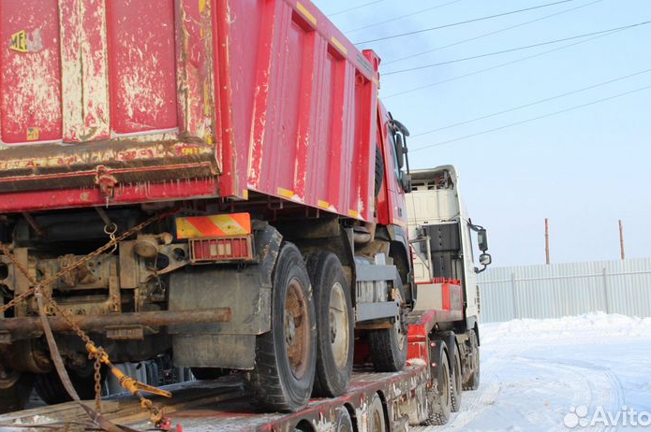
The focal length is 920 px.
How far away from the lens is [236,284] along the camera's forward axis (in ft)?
18.7

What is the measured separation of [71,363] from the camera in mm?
6512

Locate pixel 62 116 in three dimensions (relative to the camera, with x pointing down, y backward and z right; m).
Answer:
(-0.59, -5.45, -1.56)

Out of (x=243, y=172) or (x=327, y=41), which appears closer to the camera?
(x=243, y=172)

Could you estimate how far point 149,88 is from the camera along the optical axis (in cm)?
534

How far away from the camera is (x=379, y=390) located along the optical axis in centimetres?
844

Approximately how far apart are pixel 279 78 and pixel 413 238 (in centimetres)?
957

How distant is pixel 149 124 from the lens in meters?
5.31

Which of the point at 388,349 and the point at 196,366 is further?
the point at 388,349

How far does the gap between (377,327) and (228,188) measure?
469 cm

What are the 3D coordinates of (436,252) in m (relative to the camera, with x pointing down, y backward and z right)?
(0.63, -15.56, 1.89)

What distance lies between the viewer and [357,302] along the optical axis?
830 centimetres

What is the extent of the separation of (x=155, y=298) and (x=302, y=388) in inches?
47.4

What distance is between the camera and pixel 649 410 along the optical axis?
1165 centimetres

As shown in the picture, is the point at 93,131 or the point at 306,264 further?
the point at 306,264

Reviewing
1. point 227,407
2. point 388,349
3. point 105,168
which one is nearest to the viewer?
point 105,168

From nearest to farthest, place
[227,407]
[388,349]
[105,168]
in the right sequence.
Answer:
[105,168]
[227,407]
[388,349]

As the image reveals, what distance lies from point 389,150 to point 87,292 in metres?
5.03

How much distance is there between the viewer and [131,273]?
5.78 metres

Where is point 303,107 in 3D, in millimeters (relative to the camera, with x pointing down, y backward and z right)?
(-827, -6950, -170)

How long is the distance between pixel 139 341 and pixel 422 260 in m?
9.59

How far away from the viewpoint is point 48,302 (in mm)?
5813

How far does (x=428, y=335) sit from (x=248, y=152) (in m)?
7.24
